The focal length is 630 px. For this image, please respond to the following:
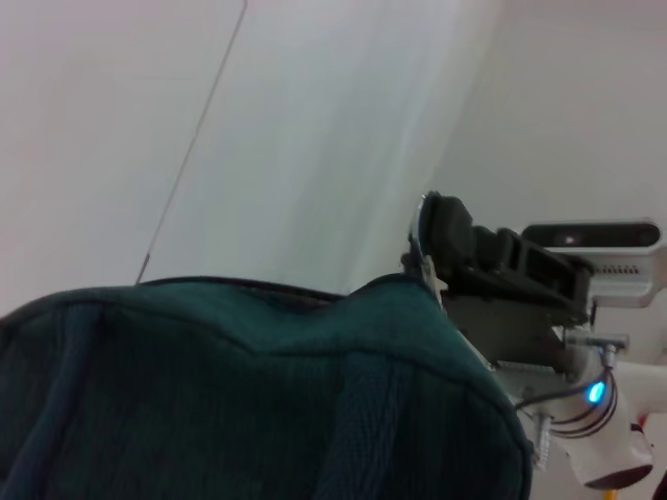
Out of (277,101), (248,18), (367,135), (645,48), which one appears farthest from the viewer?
(645,48)

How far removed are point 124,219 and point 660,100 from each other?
1.22 metres

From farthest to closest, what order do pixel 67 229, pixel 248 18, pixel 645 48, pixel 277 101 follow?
pixel 645 48 > pixel 277 101 > pixel 248 18 > pixel 67 229

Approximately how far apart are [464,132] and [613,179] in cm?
33.6

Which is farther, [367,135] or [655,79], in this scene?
[655,79]

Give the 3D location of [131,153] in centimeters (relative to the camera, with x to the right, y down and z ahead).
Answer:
(-16.4, -8.4, 53.7)

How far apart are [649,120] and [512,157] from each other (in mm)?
288

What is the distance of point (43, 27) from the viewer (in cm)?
41.5

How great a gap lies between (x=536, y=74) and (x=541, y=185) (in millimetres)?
243

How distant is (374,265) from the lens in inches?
53.02

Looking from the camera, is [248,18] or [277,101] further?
[277,101]

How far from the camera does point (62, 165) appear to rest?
47.4 cm

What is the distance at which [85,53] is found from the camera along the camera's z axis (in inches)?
17.86

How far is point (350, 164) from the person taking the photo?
3.269 feet

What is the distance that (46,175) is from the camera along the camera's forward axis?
1.525 feet

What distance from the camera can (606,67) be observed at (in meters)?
1.37

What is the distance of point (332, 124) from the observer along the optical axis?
34.76 inches

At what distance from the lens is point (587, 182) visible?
4.621 ft

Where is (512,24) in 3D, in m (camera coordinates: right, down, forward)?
(0.402, -0.497, 1.391)

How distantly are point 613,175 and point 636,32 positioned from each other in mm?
300

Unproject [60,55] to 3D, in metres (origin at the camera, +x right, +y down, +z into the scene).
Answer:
(-0.181, -0.134, 0.436)

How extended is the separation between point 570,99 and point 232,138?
3.218ft

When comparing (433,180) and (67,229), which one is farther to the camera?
(433,180)
